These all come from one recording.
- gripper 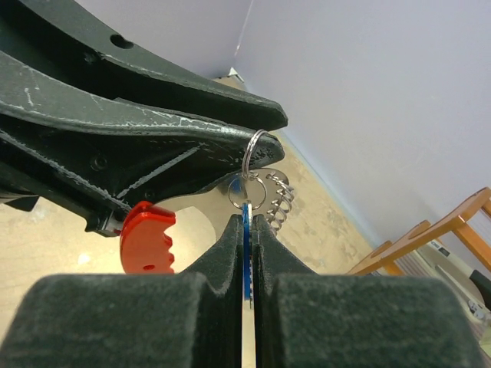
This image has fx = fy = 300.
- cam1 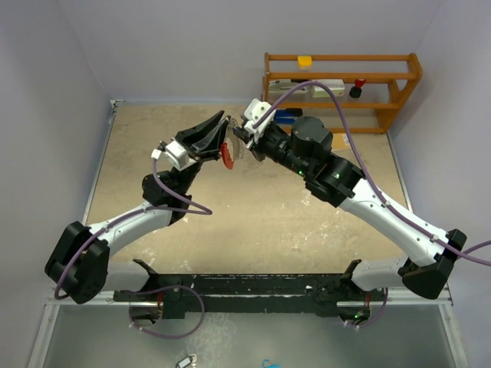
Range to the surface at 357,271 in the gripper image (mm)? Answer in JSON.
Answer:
{"value_mm": 530}
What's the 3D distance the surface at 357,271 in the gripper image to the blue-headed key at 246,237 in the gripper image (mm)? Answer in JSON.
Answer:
{"value_mm": 477}
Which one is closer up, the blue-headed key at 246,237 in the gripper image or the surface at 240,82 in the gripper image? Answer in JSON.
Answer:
{"value": "blue-headed key at 246,237 in the gripper image"}
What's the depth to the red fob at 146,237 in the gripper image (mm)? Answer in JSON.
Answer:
{"value_mm": 145}
